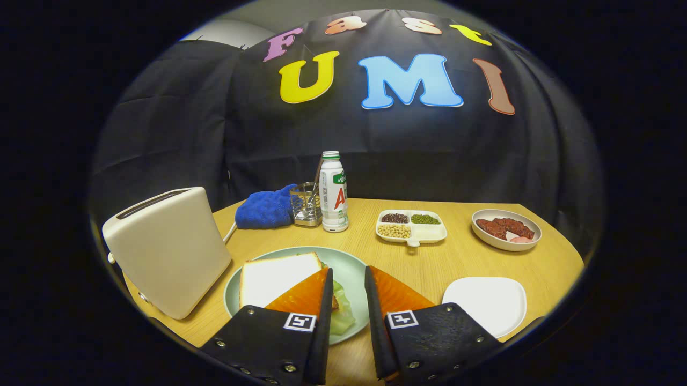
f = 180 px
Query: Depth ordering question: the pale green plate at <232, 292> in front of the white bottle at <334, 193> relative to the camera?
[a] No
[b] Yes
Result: b
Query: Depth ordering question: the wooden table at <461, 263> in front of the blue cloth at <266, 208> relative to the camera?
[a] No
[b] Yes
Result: b
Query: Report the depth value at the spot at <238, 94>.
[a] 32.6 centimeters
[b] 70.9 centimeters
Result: b
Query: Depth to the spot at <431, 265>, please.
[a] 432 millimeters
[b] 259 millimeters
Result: b
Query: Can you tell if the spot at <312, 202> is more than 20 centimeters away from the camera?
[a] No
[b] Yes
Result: b
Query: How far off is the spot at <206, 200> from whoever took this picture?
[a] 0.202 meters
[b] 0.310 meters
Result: a
